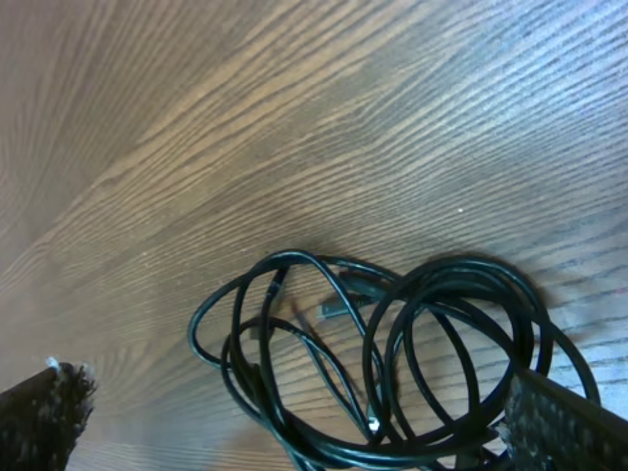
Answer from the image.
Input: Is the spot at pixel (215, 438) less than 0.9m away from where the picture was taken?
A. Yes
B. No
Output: A
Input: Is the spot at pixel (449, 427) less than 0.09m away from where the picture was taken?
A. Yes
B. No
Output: B
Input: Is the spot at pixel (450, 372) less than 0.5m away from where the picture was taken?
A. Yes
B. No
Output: A
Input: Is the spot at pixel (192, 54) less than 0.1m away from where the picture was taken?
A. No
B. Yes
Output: A
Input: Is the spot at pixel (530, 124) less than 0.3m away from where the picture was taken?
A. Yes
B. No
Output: A
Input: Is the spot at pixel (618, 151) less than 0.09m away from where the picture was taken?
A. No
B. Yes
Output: A
